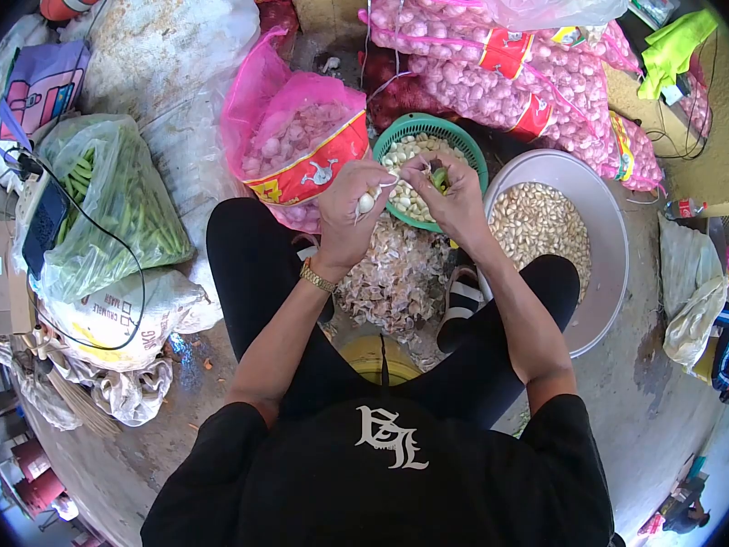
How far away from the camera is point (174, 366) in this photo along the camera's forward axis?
2.716 feet

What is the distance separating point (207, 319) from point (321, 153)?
48.2 cm

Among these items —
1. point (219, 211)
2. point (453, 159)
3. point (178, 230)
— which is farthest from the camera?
point (178, 230)

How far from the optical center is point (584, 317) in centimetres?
70.9

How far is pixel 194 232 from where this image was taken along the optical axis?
19.01 inches

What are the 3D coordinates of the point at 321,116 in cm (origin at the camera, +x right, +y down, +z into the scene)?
(-8.9, -32.8, 51.7)

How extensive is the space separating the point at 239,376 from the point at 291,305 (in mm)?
118

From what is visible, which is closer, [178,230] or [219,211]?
[219,211]

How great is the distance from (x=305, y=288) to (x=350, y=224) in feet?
0.30

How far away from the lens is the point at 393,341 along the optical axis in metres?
0.80

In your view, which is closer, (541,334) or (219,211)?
(541,334)

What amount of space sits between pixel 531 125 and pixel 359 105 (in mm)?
491

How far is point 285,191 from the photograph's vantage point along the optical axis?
0.52m

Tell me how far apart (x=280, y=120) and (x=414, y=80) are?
0.40 meters

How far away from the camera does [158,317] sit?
15.63 inches

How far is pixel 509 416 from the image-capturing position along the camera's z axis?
0.38 meters

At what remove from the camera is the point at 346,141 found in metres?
0.50

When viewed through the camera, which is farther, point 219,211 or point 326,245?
point 219,211

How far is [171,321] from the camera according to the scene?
0.43 m

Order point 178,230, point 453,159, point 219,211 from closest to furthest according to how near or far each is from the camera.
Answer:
1. point 453,159
2. point 219,211
3. point 178,230

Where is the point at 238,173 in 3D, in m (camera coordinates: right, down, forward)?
(-0.246, -0.196, 0.487)

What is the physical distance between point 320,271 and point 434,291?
1.766ft

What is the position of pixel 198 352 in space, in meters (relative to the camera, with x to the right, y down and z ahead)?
(-0.573, 0.271, 0.821)
